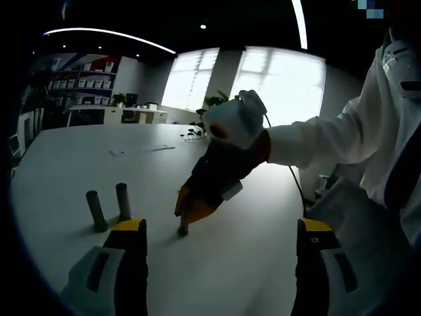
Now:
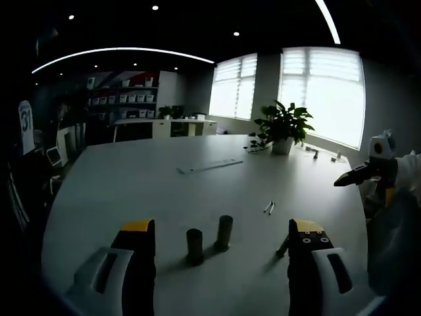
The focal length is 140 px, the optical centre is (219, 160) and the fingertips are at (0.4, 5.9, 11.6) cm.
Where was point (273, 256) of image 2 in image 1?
[175, 232]
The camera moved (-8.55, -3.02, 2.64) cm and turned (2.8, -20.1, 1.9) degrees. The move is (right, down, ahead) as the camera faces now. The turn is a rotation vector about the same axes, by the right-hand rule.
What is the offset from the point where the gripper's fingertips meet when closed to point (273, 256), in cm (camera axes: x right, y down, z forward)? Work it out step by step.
Match in image 1: (175, 232)
Lens distortion: too large to triangulate
Depth by eye ≈ 17.8 cm
Right of the camera ≈ 9.1 cm
Down from the camera ≈ 15.8 cm
Offset = (right, down, depth) - fingertips = (9.1, 15.8, 17.8) - (0.4, 5.9, 11.6) = (8.7, 9.9, 6.2) cm
Between the fingers? no
